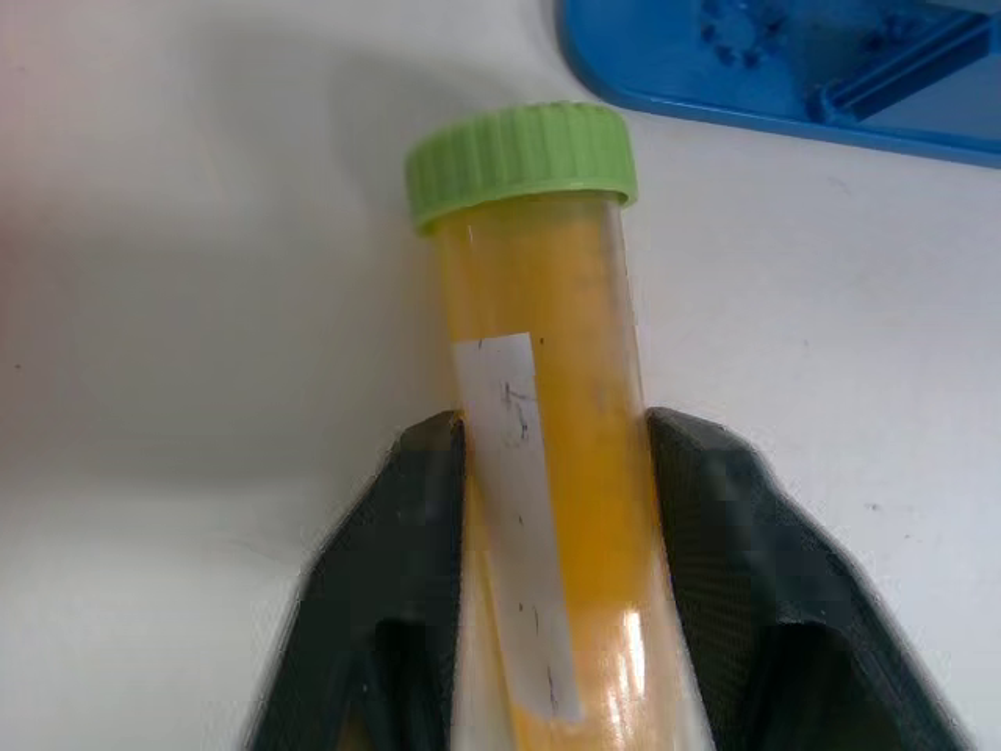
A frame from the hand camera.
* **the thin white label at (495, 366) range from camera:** 9.4 centimetres
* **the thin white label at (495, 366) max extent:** 6.2 centimetres
